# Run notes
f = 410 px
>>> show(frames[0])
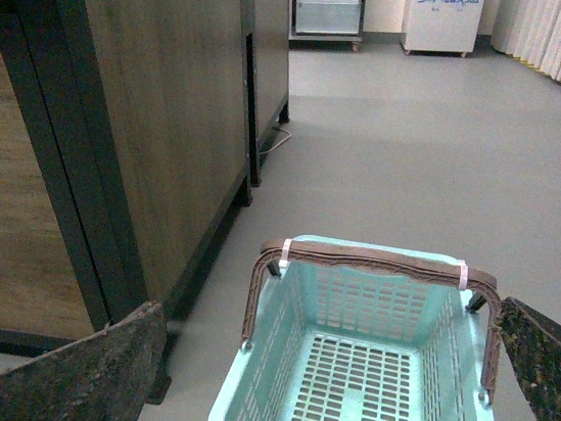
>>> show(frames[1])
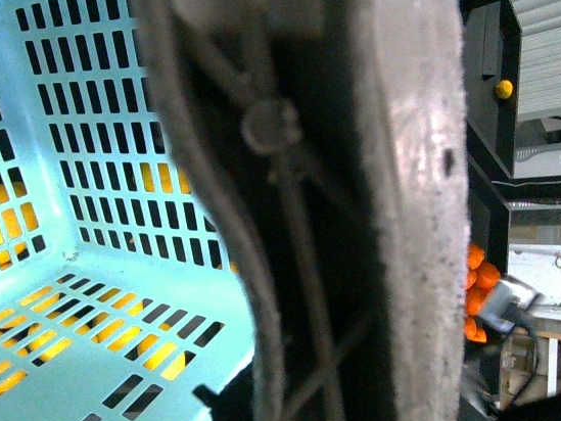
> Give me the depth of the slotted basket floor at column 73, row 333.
26.7 centimeters
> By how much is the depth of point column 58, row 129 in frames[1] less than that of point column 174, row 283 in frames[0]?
41.2 centimeters
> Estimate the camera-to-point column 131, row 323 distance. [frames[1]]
27.2 centimeters
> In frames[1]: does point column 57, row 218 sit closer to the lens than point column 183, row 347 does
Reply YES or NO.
NO
